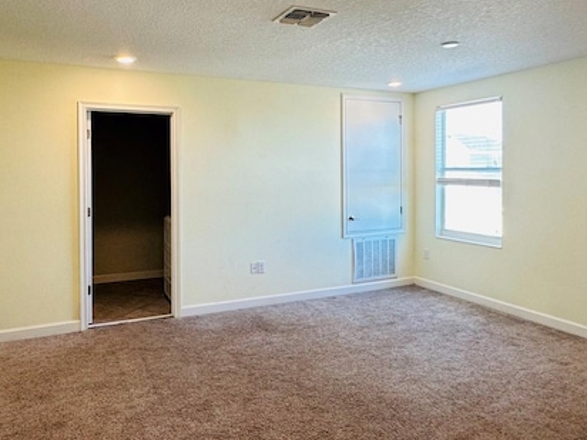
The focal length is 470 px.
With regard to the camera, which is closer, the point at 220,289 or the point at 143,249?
the point at 220,289

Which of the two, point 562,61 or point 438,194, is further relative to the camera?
point 438,194

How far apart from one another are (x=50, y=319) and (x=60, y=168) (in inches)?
52.0

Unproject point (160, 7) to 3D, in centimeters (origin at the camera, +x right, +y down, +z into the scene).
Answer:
(-76, -121, 250)

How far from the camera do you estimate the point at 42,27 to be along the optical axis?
2.79 metres

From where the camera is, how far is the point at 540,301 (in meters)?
4.56

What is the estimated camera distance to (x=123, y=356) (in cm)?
359

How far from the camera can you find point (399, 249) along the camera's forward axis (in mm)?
5865

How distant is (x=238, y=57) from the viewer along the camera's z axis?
12.2ft

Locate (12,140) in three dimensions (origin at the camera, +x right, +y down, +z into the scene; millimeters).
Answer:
(-2380, -671, 3713)

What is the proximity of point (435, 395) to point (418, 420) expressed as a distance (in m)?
0.36

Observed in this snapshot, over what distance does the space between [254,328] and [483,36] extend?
299 cm

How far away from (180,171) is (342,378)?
2351 mm

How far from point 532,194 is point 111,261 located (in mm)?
4957

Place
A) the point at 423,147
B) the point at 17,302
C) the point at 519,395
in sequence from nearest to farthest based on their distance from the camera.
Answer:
the point at 519,395 < the point at 17,302 < the point at 423,147

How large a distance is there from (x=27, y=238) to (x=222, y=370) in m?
2.04

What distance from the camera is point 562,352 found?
12.7ft

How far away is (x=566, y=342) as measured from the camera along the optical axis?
4.09 meters

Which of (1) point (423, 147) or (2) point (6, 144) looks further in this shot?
(1) point (423, 147)

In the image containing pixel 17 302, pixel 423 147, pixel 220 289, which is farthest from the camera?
pixel 423 147

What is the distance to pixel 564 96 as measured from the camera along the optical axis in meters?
4.12

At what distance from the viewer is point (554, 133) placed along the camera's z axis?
424 centimetres

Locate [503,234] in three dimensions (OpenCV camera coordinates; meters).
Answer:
(2.07, 0.12, 4.84)
